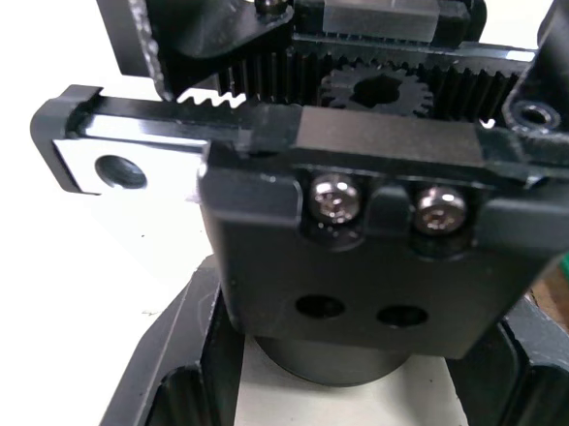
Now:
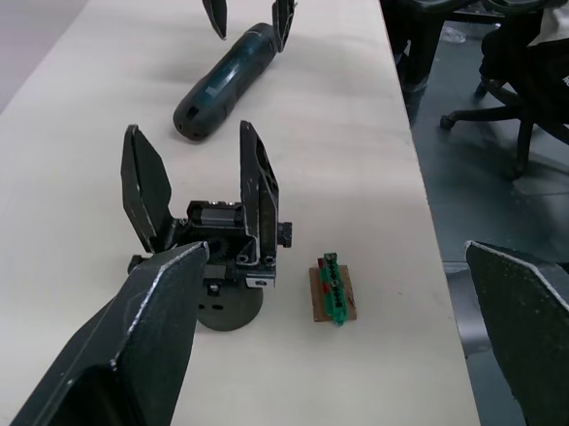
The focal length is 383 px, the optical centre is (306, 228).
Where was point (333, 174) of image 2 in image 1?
hidden
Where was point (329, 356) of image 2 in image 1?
out of view
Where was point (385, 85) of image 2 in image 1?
out of view
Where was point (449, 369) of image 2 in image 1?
out of view
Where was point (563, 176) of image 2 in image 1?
out of view
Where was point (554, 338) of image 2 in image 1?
on the gripper
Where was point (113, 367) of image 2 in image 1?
on the gripper
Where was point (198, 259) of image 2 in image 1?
on the gripper
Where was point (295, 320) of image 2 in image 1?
hidden
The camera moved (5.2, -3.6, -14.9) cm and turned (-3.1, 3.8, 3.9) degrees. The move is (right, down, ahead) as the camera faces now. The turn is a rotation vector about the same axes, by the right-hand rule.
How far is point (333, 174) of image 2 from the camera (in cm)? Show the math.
Match in image 1: hidden, so can't triangulate
Estimated depth ≈ 32.4 cm
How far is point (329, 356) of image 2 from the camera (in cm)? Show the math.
Match in image 1: out of view, so can't triangulate
Estimated depth ≈ 23.0 cm
